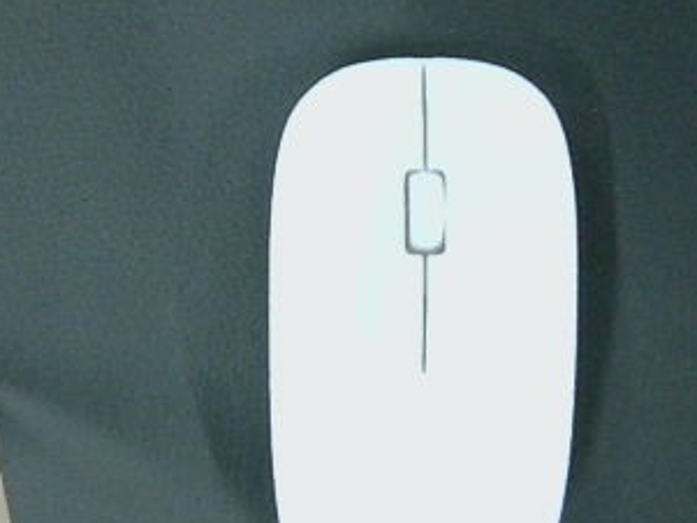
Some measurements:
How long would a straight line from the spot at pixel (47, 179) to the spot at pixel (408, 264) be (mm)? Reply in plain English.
The spot at pixel (47, 179) and the spot at pixel (408, 264) sit about 75mm from each other.
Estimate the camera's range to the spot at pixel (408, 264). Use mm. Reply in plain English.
Along the camera's viewing axis, the spot at pixel (408, 264) is 198mm out.
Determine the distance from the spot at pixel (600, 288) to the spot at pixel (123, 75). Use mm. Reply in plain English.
Taking depth into account, the spot at pixel (600, 288) and the spot at pixel (123, 75) are 106mm apart.
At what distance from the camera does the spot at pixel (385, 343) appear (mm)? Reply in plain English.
The z-distance from the camera to the spot at pixel (385, 343) is 201mm.
